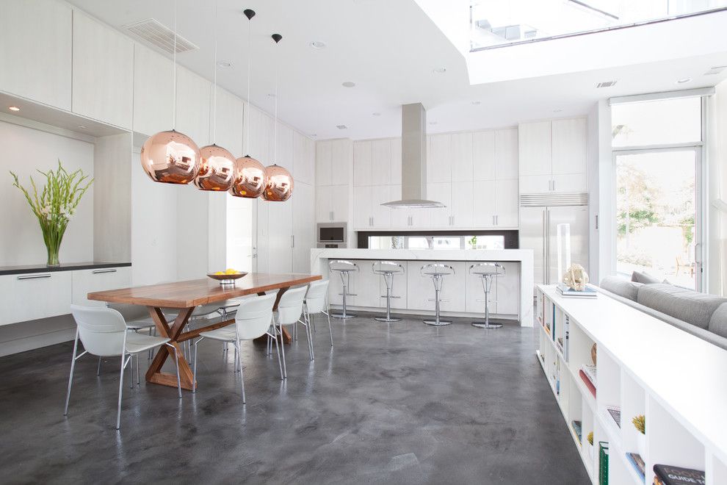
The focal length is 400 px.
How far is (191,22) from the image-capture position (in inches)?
149

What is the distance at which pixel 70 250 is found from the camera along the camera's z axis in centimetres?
437

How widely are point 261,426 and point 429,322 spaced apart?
135 inches

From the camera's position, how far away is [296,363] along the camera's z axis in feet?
12.0

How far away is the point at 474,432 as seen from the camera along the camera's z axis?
7.75 feet

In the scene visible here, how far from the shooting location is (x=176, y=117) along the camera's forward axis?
476cm

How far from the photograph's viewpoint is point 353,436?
2314 mm

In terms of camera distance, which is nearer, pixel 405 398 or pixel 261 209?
pixel 405 398

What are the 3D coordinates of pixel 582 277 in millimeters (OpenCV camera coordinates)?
(1549, 246, 2820)

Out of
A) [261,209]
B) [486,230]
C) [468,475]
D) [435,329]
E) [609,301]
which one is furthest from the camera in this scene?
[486,230]

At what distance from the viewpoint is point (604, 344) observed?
1.49 meters

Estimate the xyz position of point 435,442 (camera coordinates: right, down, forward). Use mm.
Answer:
(406, 1123, 2240)

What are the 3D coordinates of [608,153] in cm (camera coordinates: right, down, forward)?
(361, -132, 589)

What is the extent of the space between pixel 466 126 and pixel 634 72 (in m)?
2.71

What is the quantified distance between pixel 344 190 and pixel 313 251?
7.15 feet

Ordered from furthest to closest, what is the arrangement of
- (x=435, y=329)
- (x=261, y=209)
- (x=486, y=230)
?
(x=486, y=230) > (x=261, y=209) > (x=435, y=329)

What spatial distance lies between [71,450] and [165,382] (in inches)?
37.4

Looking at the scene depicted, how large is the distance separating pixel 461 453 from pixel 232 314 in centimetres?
433

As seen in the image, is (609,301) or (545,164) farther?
(545,164)

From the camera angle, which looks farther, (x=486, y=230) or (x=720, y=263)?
(x=486, y=230)

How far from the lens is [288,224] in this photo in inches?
278

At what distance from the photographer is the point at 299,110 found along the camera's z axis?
632cm

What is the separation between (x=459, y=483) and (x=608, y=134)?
579 centimetres
